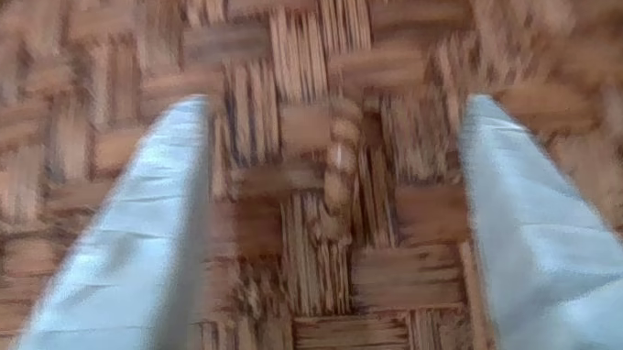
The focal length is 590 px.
### what is distance of the surface at x=471, y=326 to the camera
Measure in centimetres.
12.6

### How far into the scene is the small woven knot near x=333, y=158, counting from the camera? Measure in centimetres.
13.6

### Find the distance between the lid near x=342, y=4 and the camera. Measure in centimetres.
15.2

### Quick check: how far is the small woven knot near x=333, y=158 from the lid near x=342, y=4? Measure in centimetres.
4.4

### What depth would a depth sensor at the camera report for the surface at x=360, y=23? Measure in centimetres.
14.9

